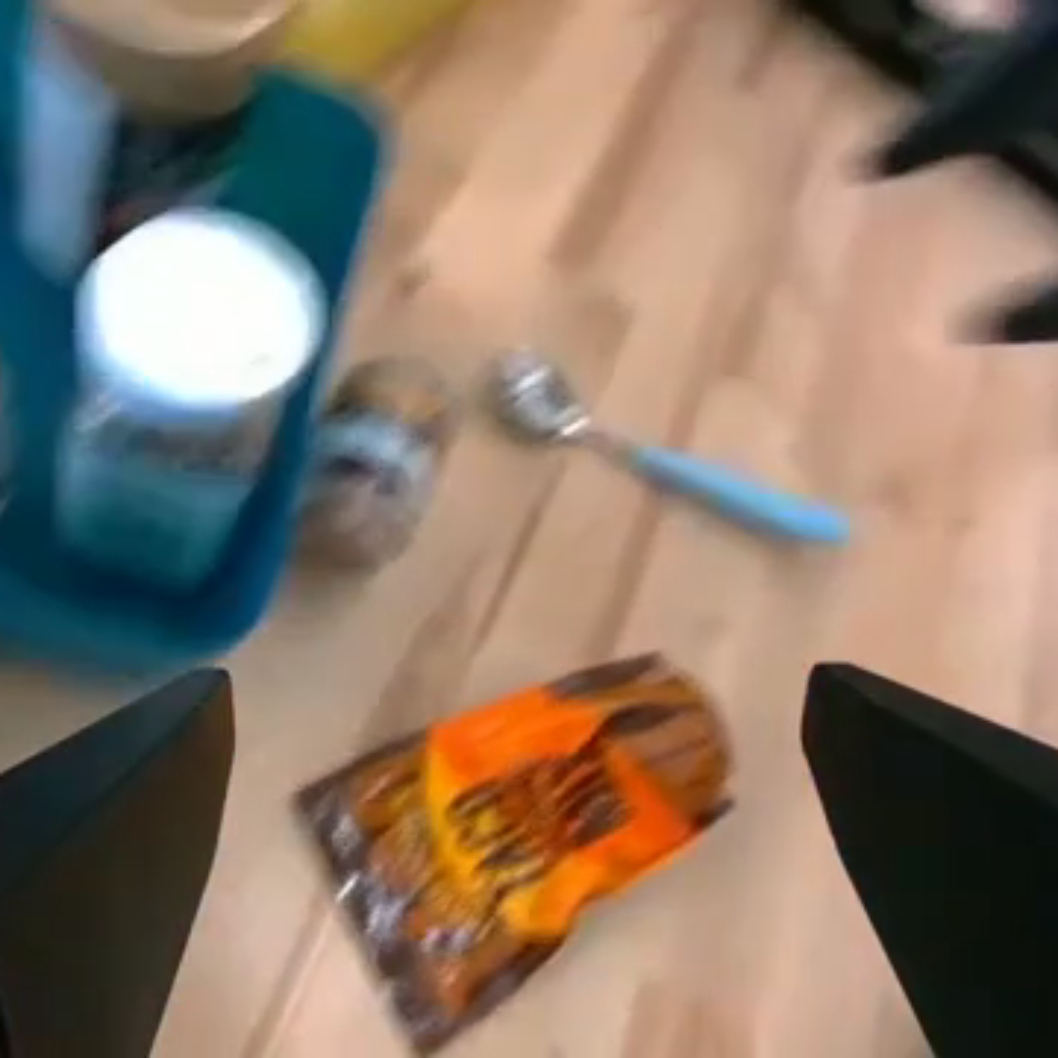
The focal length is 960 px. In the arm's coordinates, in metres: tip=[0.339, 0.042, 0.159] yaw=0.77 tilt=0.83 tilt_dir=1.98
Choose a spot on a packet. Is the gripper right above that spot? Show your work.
Packet: at (515, 833)
Where the gripper would land: (240, 849)
Offset right in the image ≈ 0.076 m
Offset up in the image ≈ 0.006 m
Image right, in the arm's axes = (cos(yaw), sin(yaw)) = (cos(0.77), sin(0.77)) = (0.718, 0.696)
Image up, in the arm's axes = (-sin(yaw), cos(yaw)) = (-0.696, 0.718)
Move = offset right × image right + offset up × image up = 0.076 × (0.718, 0.696) + 0.006 × (-0.696, 0.718) = (0.050, 0.057) m
New position = tip + move = (0.339, 0.042) + (0.050, 0.057) = (0.389, 0.099) m
Distance to move = √(0.050² + 0.057²) = 0.076 m
Lined up (within 0.02 m)? 0.076 ≥ 0.02, so no
